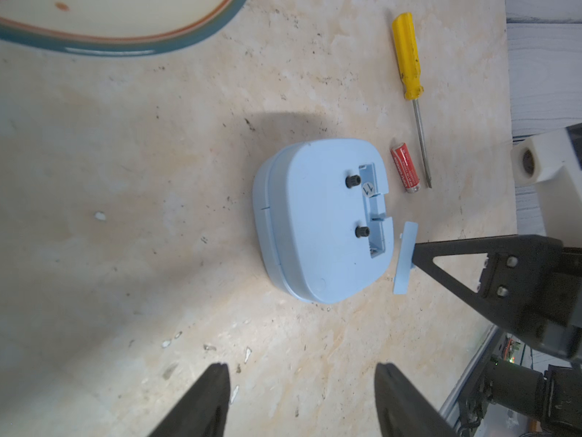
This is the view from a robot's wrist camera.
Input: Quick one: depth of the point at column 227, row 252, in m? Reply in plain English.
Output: Seen from the camera, the point at column 227, row 252 lies at a depth of 0.140 metres.
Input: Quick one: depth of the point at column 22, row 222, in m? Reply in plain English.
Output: Seen from the camera, the point at column 22, row 222 lies at a depth of 0.093 metres.
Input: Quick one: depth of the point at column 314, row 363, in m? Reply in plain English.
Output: Seen from the camera, the point at column 314, row 363 lies at a depth of 0.176 metres.
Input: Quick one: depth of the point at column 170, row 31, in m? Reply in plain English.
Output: Seen from the camera, the point at column 170, row 31 lies at a depth of 0.107 metres.
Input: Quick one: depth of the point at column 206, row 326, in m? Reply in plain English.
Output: Seen from the camera, the point at column 206, row 326 lies at a depth of 0.131 metres.
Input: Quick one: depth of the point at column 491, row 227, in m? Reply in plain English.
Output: Seen from the camera, the point at column 491, row 227 lies at a depth of 0.418 metres.
